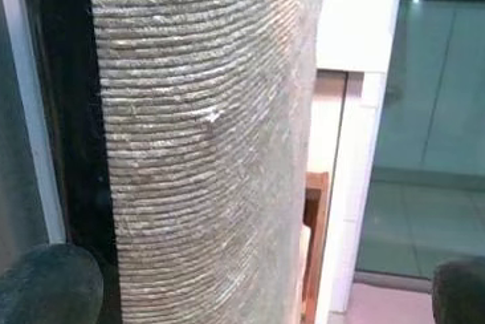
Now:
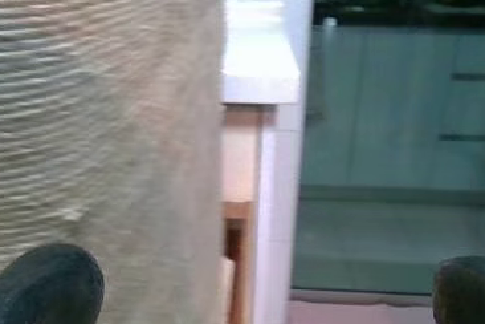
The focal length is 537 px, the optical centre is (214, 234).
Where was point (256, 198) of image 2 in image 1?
[333, 171]
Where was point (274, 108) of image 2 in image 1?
[361, 76]
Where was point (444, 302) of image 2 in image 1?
on the gripper
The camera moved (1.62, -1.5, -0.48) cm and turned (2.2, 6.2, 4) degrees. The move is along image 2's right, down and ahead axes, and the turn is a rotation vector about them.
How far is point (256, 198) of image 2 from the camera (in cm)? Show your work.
In image 1: (333, 171)
Lens distortion: small
Corrected for the turn = (333, 171) rotated by (-2.2, -6.2, -4) degrees = (269, 187)
Disparity in x = 269 - 256 = 13 px
Pixels from centre = 269 - 214 = 55 px
Depth = (focal length * move right - pixels from centre * move ahead) / disparity = (537 * 1.62 - 55 * (-0.48)) / 13 = (869.94 - (-26.4)) / 13 = 896.34 / 13 = 68.9 cm
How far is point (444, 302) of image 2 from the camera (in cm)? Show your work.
In image 1: it moves with the camera, so can't triangulate
Depth by eye ≈ 9.8 cm
